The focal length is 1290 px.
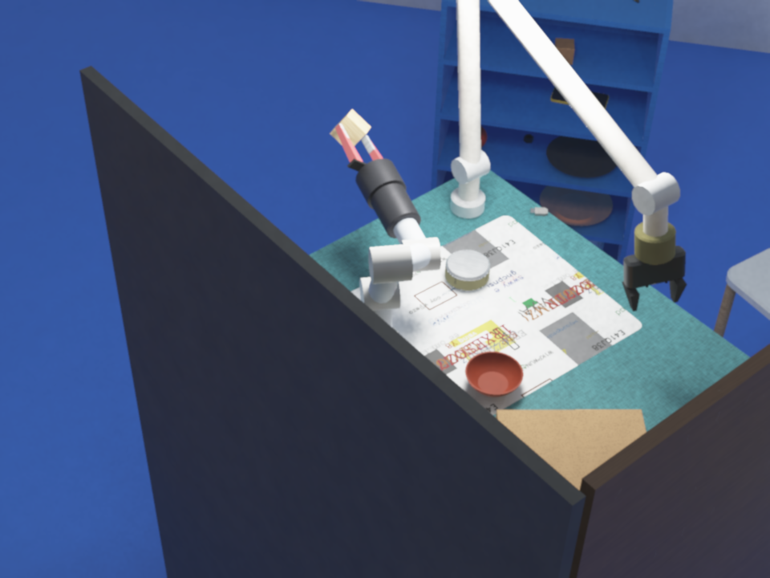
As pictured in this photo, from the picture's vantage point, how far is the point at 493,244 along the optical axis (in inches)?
99.63

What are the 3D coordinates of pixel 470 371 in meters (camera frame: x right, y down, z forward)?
(0.150, 0.144, 2.261)

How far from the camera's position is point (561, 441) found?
6.938 ft

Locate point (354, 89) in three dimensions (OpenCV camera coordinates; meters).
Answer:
(-0.105, -0.698, 4.527)

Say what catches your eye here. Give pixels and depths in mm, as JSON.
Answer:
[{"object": "cube", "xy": [352, 128], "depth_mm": 2437}, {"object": "can", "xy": [467, 270], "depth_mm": 2424}]

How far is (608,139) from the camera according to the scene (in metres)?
2.108

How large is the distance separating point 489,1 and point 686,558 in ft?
3.334

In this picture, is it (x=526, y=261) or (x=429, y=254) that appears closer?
(x=429, y=254)

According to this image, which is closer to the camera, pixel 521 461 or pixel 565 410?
pixel 521 461

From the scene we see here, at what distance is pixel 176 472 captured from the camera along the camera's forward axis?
2424 mm

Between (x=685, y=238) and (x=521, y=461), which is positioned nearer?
(x=521, y=461)

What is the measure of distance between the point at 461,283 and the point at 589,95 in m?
0.463

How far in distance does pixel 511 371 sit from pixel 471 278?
225mm

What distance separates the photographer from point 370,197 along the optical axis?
92.75 inches

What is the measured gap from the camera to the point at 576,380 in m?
2.275

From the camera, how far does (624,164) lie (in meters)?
2.095

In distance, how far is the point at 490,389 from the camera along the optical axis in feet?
7.384

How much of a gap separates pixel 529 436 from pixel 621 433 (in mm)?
152
